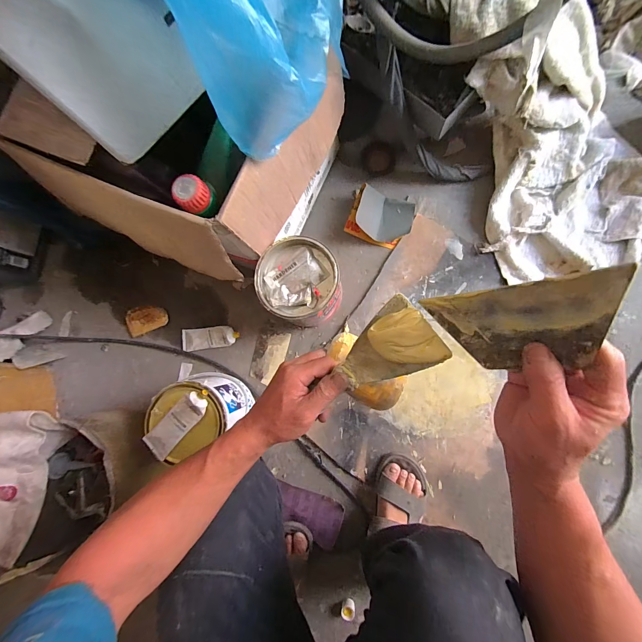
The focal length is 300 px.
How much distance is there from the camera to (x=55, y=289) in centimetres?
77.7

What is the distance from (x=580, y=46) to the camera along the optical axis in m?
0.515

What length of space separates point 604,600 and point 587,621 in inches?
0.91

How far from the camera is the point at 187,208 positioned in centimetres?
41.2

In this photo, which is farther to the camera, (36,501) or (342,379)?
(36,501)

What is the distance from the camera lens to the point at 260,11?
269 mm

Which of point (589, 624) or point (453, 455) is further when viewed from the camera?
point (453, 455)

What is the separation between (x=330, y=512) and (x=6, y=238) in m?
0.954

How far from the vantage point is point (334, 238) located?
705 mm

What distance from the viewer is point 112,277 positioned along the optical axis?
2.521 ft

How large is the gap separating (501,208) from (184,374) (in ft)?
2.606

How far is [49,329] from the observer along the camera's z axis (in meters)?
0.752

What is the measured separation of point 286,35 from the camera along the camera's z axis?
0.391 metres

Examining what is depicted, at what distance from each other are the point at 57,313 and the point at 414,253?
2.911 feet

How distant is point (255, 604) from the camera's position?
0.362 m

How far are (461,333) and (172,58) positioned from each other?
456 mm

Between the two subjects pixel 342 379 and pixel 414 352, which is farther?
pixel 342 379

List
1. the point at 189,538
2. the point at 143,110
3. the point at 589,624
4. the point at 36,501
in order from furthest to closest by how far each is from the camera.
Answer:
the point at 36,501, the point at 143,110, the point at 189,538, the point at 589,624

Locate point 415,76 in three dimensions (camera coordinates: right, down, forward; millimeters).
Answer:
(184, -478, 593)

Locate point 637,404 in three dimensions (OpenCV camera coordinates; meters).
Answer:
(0.635, 0.167, 0.610)

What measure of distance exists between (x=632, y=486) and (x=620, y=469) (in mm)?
39

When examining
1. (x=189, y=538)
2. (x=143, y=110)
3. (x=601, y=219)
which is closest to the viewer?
(x=189, y=538)

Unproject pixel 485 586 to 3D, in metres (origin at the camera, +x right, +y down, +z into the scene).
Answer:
(0.139, 0.224, 0.257)
